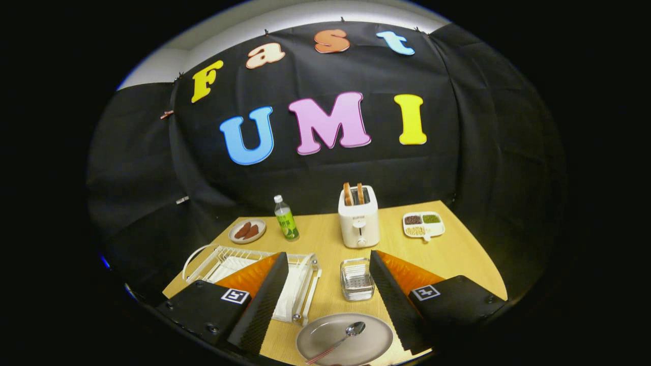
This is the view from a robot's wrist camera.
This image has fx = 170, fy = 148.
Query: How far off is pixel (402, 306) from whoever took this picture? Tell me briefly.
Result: Roughly 2.5 inches from the viewpoint.
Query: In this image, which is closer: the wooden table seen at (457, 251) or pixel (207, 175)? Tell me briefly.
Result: The wooden table seen at (457, 251), it seems.
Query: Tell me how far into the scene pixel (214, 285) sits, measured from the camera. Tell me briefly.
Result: 2.5 inches.
